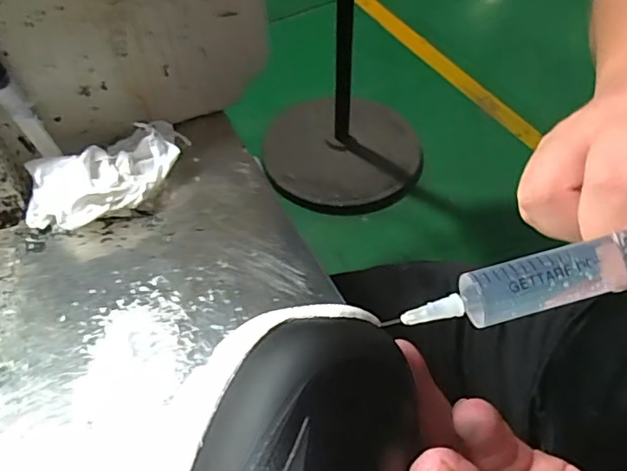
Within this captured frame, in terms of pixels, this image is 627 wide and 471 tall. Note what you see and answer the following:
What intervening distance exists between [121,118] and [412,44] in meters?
1.469

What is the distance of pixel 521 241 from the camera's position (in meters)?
1.243

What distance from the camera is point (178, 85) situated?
396mm

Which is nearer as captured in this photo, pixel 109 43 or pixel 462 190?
pixel 109 43

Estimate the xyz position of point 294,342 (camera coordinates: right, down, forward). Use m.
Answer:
(-0.005, 0.028, 0.145)

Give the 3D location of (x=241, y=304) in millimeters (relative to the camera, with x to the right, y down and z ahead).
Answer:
(-42, 40, 322)

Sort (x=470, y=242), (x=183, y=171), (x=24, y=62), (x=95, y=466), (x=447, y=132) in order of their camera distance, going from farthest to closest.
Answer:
(x=447, y=132), (x=470, y=242), (x=183, y=171), (x=24, y=62), (x=95, y=466)

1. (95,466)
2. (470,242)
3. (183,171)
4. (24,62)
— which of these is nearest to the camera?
(95,466)

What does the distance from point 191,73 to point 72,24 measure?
8.7 centimetres

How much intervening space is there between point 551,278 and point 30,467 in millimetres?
257

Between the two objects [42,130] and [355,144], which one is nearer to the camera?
[42,130]

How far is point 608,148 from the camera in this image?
18.3 centimetres

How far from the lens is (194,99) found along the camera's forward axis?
410 mm

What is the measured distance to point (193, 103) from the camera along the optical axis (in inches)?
16.24

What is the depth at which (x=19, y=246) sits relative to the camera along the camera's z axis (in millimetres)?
349

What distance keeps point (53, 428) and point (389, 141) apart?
3.822ft

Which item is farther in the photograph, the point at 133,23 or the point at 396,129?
the point at 396,129

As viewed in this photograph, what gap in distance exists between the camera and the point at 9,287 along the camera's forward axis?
0.331 m

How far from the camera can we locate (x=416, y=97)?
149.9 cm

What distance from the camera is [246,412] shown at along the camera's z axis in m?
0.139

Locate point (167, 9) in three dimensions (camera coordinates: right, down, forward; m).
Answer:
(-0.094, -0.145, 0.353)

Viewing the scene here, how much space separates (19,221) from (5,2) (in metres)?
0.134

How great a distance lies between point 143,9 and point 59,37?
0.054 metres
